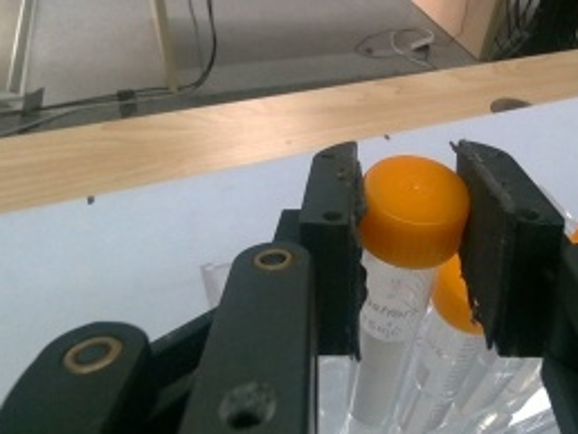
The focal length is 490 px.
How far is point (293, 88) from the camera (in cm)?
161.9
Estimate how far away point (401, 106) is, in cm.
43.0
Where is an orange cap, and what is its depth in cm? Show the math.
Location: (414, 194)
Edge pixels: (410, 267), (420, 157)
Size in the image = √((420 - 410)² + (267 - 157)²) = 110 px
Actual size ≈ 2.4 cm
Depth = focal length × actual size / size in the image = 490 × 2.4 / 110 = 10.7 cm
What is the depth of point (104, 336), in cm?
6.0
